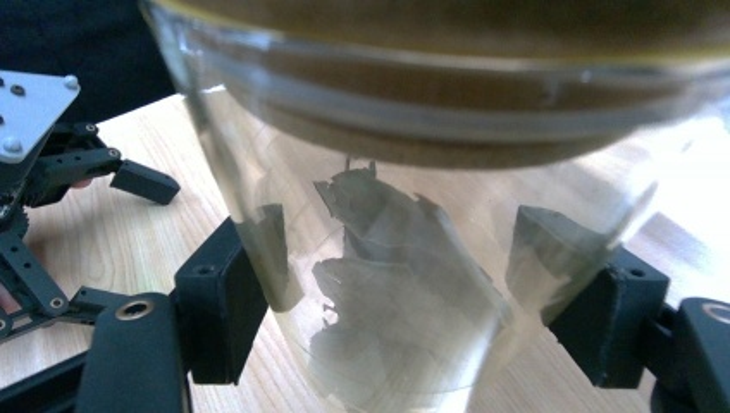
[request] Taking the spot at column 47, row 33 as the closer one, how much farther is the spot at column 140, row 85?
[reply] 18.8cm
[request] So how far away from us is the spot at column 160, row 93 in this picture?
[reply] 106.7cm
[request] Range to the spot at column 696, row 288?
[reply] 24.3cm
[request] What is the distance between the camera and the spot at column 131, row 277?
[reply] 24.5cm
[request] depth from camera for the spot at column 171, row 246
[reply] 26.0cm
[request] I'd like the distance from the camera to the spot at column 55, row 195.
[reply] 24.5cm
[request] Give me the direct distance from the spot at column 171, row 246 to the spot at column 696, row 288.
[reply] 35.4cm
